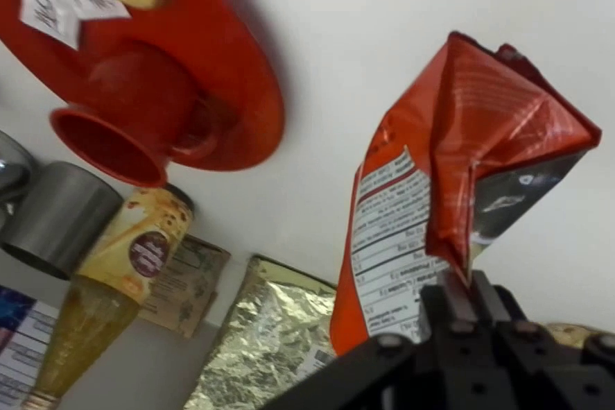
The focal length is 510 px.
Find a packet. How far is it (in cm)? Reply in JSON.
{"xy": [481, 137], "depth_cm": 15.9}
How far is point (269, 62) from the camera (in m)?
0.37
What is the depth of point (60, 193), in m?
0.63
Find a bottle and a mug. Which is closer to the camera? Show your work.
Bottle: at (133, 250), depth ≈ 55.7 cm
Mug: at (120, 129), depth ≈ 35.3 cm
Compare the depths: 35.3 < 55.7
Closer: mug
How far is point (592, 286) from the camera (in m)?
0.48
